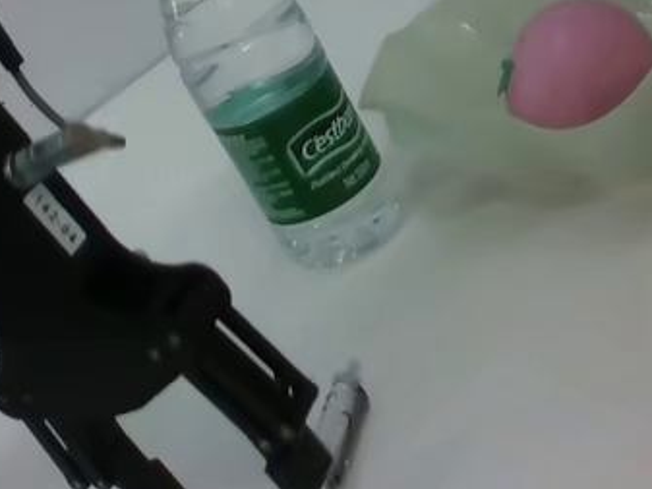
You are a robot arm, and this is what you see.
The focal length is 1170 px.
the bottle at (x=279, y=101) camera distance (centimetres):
48.5
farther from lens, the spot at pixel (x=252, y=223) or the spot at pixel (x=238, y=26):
spot at pixel (x=252, y=223)
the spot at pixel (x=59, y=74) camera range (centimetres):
89.7
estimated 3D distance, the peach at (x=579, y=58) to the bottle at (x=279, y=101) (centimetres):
12.1
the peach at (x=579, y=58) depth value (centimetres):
46.9
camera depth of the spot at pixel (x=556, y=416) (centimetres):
38.8
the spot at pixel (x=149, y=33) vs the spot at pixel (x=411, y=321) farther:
spot at pixel (x=149, y=33)
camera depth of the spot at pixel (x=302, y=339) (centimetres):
49.8
